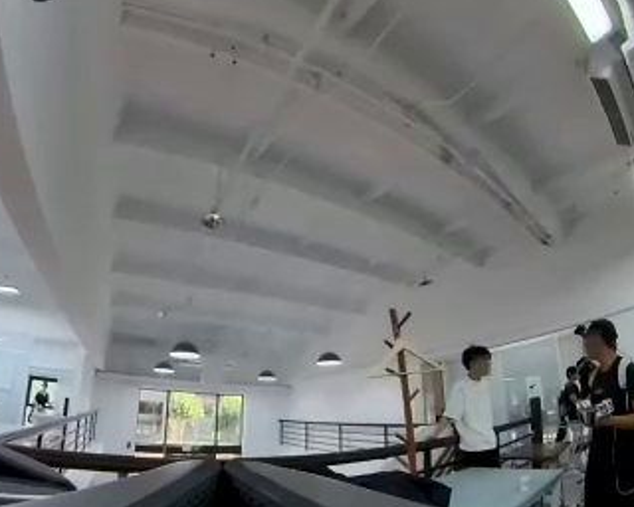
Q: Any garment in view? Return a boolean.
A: true
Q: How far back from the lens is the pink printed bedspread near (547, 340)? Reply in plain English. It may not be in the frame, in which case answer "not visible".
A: not visible
